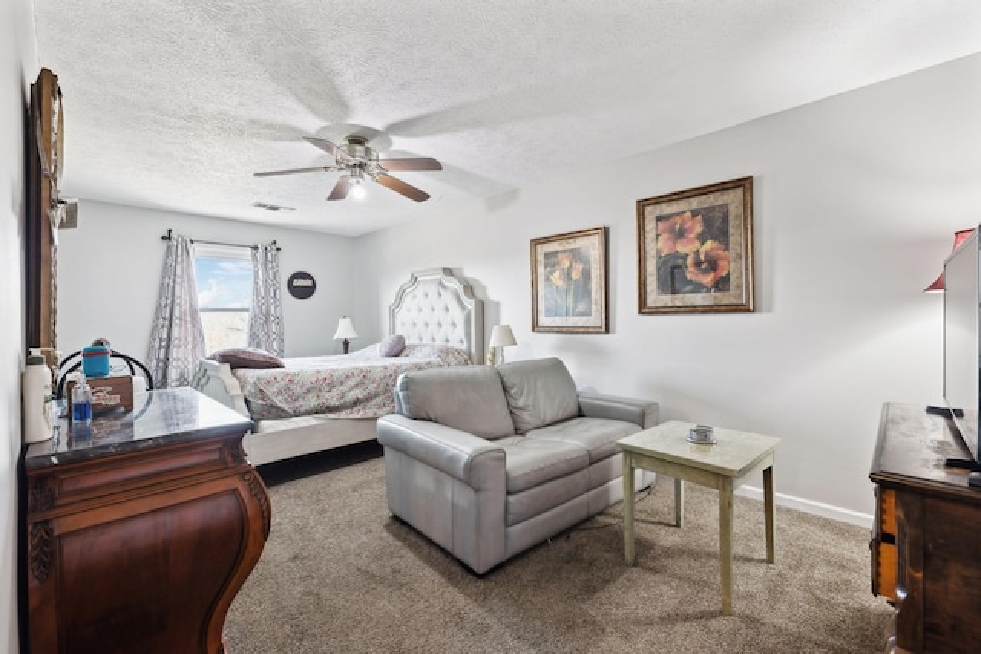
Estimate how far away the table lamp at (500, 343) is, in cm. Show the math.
Edge pixels: (500, 324), (500, 363)
True size ≈ 35.4 cm
Size in the image = 363 − 324 = 39 px
Focal length ≈ 420 px
Distance from the camera = focal length × true size / size in the image = 420 × 35.4 / 39 = 381.2 cm
